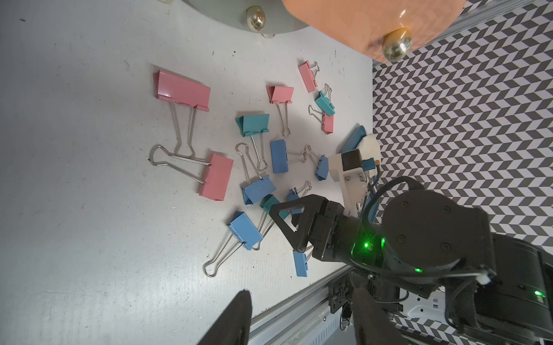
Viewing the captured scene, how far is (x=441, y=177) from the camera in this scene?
67.7cm

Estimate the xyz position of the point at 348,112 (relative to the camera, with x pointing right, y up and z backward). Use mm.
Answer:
(178, 200, -590)

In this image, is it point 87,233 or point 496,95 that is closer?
point 87,233

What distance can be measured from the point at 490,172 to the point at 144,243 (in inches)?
34.23

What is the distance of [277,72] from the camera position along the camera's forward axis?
348 mm

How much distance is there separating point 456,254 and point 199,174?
9.94 inches

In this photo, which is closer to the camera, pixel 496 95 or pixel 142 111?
pixel 142 111

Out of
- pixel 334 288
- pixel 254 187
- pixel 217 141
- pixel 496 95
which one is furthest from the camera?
pixel 496 95

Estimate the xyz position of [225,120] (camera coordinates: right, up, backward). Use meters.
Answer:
(-0.089, 0.080, -0.264)

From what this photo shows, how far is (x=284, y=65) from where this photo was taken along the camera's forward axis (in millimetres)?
365

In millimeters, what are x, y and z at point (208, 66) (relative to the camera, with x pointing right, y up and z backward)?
(-105, 139, -245)

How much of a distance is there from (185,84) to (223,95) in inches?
2.39

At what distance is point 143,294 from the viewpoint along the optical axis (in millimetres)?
190

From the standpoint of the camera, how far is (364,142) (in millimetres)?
635

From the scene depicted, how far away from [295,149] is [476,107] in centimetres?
65.0

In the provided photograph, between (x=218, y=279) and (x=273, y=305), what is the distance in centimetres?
12.7

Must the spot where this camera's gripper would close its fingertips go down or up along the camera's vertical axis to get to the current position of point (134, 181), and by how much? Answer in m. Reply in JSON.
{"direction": "up", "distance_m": 0.052}

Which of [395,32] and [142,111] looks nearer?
[395,32]

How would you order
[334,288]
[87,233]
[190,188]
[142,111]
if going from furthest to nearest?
[334,288]
[190,188]
[142,111]
[87,233]

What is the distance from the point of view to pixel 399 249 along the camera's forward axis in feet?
0.46

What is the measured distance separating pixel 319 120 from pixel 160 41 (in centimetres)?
33.1

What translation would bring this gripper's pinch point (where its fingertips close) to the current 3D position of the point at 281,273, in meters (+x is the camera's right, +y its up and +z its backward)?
(-0.016, -0.103, -0.252)

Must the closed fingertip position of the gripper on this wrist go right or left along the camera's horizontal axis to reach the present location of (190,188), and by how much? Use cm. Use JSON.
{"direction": "left", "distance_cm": 11.8}

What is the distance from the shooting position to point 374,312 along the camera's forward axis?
0.244 ft

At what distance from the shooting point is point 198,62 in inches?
9.28

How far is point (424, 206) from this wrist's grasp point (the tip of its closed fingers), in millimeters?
116

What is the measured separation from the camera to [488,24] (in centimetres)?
60.8
